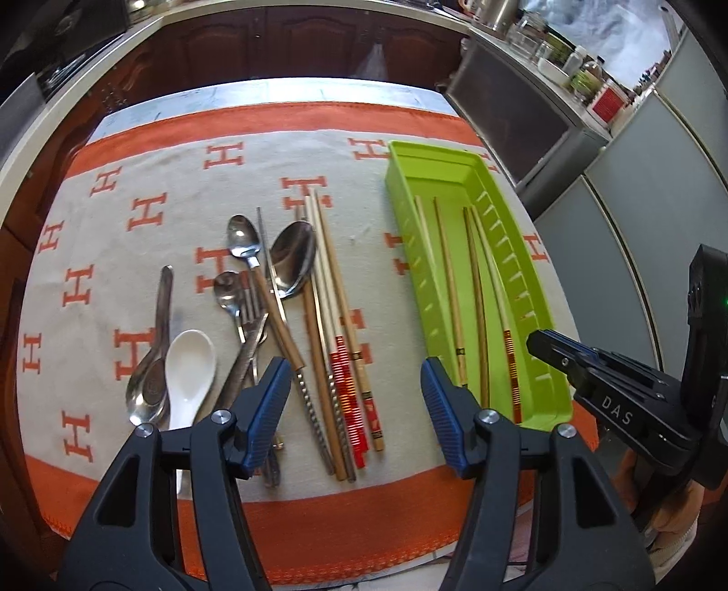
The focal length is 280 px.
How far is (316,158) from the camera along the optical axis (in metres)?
0.29

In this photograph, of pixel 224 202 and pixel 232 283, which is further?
pixel 224 202

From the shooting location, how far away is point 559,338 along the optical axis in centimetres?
15.6

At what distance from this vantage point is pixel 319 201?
0.860 feet

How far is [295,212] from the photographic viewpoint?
25.6cm

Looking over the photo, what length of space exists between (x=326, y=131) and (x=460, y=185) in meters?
0.18

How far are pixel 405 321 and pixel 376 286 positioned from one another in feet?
0.13

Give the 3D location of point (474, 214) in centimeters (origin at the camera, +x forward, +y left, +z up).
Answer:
(29.6, -13.6, 8.2)

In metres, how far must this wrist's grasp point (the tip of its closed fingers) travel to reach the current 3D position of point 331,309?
0.09

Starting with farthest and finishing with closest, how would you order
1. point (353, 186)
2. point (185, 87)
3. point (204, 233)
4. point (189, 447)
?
1. point (185, 87)
2. point (353, 186)
3. point (204, 233)
4. point (189, 447)

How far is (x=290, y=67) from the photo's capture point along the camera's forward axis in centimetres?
75.0

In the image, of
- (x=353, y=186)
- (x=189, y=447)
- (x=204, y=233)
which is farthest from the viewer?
(x=353, y=186)

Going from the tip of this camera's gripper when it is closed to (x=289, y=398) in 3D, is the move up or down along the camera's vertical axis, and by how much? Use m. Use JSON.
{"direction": "down", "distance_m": 0.048}

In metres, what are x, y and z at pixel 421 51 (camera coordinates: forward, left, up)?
(0.761, -0.243, 0.886)

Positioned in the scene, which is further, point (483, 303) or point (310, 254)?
point (483, 303)

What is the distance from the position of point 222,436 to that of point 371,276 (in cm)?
19.1

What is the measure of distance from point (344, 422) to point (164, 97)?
0.56 m

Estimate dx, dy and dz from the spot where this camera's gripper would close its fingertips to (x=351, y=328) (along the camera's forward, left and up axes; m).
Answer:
(0.085, 0.004, 0.002)

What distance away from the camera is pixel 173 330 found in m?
0.19

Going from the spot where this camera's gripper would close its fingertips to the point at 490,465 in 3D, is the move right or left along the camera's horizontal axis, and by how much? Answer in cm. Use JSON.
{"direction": "right", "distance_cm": 3.4}

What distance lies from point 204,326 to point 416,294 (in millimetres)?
179

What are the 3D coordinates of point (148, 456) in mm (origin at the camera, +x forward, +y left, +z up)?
(51, 58, -48)

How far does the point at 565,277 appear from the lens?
59.0 centimetres

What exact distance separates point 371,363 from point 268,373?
119 millimetres

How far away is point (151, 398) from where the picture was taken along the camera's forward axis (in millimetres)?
162

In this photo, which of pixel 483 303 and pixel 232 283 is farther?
pixel 483 303

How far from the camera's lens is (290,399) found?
0.19m
